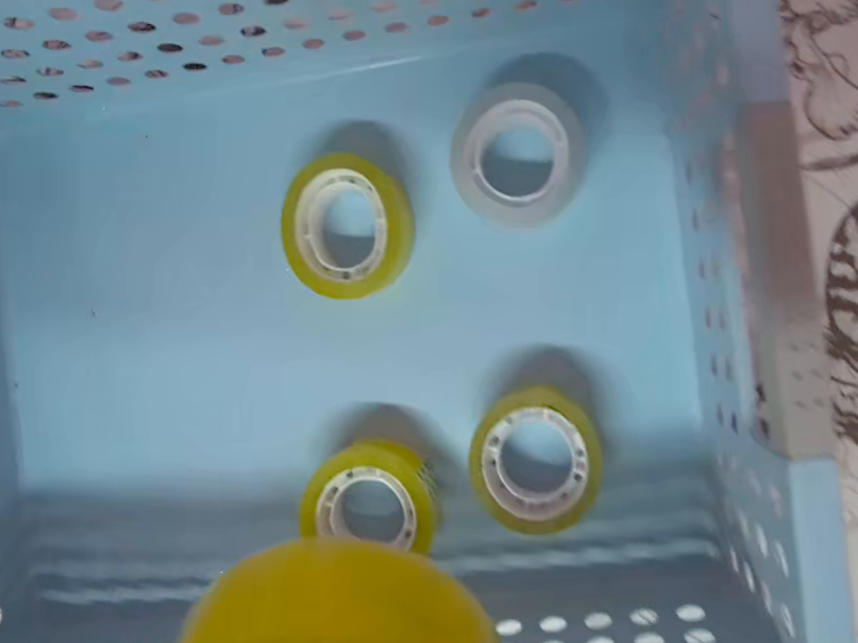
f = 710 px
[INFO] width across the yellow tape roll at (x=336, y=175): 47 mm
[INFO] depth at the yellow tape roll at (x=336, y=175): 250 mm
